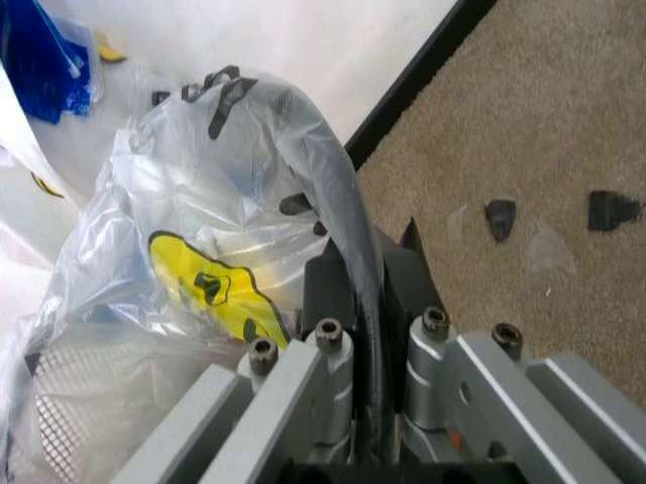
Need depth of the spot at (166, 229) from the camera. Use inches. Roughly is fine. 6
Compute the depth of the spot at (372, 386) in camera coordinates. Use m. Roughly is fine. 0.10
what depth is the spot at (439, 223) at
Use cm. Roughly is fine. 46
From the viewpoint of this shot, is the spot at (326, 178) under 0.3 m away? Yes
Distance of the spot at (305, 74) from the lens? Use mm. 441
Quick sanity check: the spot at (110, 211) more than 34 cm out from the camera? No
